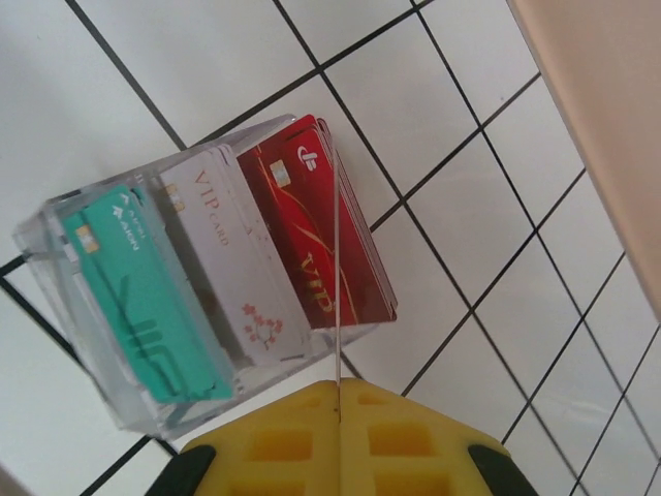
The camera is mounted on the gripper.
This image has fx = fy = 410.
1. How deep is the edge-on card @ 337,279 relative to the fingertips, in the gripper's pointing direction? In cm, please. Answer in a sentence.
The fingertips would draw even with the edge-on card @ 337,279 after a forward move of 8.2 cm.
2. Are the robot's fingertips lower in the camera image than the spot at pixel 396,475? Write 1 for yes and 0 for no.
0.
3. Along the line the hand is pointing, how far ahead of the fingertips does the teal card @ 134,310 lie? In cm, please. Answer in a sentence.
The approach depth from the fingertips to the teal card @ 134,310 is about 6.8 cm.
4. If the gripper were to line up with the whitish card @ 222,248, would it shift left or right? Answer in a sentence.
With respect to the fingers, the whitish card @ 222,248 is located on the left.
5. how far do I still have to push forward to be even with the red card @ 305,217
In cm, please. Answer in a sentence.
Projected onto the approach axis, the distance from the fingertips to the red card @ 305,217 comes to 9.7 cm.
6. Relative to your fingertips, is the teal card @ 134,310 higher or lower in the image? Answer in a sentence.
The teal card @ 134,310 is higher in the image.
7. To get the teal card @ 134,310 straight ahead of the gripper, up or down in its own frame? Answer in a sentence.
In the end effector's frame, pointing straight at the teal card @ 134,310 requires the gripper to move down.
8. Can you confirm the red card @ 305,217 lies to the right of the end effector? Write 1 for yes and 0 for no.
0
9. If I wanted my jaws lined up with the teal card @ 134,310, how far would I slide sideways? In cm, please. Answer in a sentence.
Measured sideways from the fingers, the position of the teal card @ 134,310 is 8.1 cm to the left.
